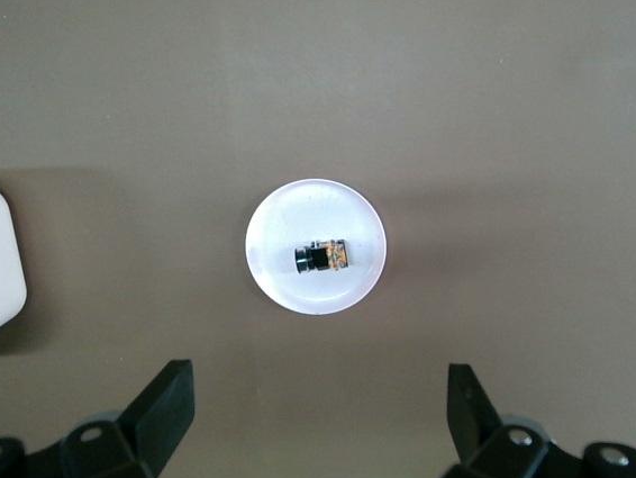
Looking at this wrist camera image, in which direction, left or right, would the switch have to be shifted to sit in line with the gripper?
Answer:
Right
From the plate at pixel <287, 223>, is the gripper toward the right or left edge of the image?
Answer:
Right
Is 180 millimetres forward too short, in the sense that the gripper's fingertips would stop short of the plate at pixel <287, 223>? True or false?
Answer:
True
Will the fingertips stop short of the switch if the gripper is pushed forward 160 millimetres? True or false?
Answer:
True
